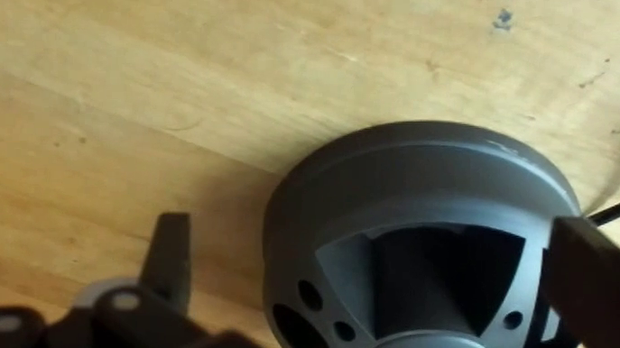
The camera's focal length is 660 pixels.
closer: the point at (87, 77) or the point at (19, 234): the point at (87, 77)
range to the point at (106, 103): 32.8 centimeters
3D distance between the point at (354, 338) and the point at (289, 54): 13.6 centimeters
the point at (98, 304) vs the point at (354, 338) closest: the point at (98, 304)
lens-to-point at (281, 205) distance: 34.3 centimeters
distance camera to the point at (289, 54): 30.7 centimeters
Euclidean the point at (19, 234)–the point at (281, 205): 17.3 centimeters
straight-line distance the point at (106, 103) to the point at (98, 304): 23.5 centimeters
